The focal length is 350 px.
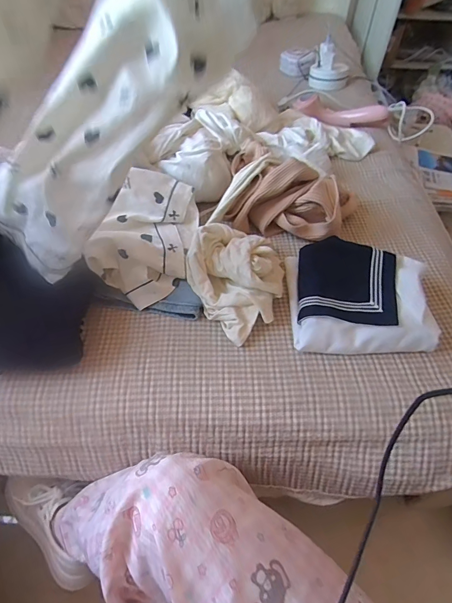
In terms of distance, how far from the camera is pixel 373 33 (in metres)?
1.39

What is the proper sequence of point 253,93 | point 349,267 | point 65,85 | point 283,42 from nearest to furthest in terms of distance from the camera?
point 65,85, point 349,267, point 253,93, point 283,42

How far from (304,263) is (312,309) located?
0.385 ft

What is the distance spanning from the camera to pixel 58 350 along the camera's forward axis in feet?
1.85

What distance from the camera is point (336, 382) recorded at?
21.41 inches

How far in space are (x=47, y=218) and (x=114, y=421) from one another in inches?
12.24

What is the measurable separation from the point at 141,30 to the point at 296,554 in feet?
2.04

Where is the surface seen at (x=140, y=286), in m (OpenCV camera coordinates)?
(-0.153, -0.026, 0.624)

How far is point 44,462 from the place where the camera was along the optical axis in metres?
0.56

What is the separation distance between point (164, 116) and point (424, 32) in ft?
5.12

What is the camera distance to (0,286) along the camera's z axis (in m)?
0.55

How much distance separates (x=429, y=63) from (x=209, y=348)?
1.67 metres

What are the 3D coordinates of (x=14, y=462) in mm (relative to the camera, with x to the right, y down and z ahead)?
(-342, 260, 563)

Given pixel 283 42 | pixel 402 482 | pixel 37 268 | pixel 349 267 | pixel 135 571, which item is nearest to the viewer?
pixel 135 571

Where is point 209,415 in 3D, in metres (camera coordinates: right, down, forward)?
(-0.025, 0.171, 0.525)

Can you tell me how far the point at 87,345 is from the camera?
1.921 feet

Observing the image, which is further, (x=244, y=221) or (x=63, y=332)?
(x=244, y=221)

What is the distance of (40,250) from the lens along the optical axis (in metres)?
0.54

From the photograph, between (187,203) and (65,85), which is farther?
(187,203)

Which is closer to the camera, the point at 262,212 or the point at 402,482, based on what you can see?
the point at 402,482

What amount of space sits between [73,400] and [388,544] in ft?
2.62

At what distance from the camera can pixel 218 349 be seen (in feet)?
1.92

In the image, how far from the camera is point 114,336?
0.60 meters
